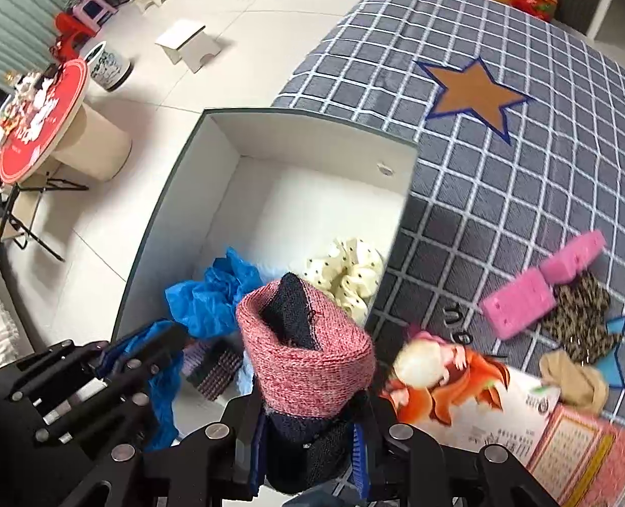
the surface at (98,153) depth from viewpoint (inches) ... 41
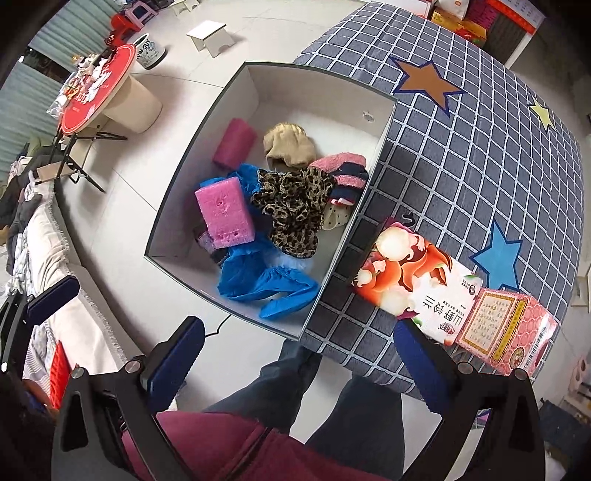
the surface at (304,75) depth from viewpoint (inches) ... 8
